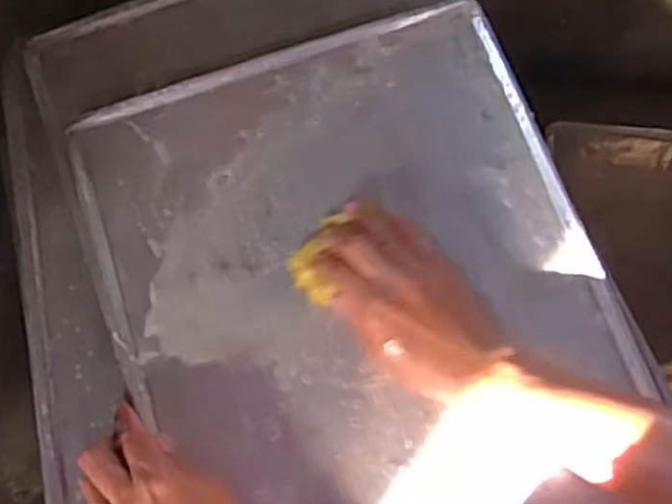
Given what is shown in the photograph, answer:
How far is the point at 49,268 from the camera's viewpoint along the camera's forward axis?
0.527 meters

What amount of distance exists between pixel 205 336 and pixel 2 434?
0.214 m

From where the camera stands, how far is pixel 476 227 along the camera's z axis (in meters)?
0.524

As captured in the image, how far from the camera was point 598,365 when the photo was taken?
497 mm

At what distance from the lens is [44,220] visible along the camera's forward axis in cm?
53.5

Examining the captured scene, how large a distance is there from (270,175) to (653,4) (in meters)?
0.467

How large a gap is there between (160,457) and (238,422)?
0.055m

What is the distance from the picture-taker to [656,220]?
850 mm

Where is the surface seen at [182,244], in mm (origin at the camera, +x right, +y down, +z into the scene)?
(-108, -5, 529)

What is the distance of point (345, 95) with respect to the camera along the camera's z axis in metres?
0.553

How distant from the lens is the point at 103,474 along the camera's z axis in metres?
0.453

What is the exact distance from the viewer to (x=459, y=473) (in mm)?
478

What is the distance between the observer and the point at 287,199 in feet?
1.768

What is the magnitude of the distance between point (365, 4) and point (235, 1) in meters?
0.099

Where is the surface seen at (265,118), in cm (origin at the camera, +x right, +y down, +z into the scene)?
(-5.2, -9.8, 55.4)

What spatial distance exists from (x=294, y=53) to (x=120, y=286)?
21.4 cm

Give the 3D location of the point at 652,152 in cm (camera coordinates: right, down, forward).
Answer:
(36.3, -11.4, 85.8)
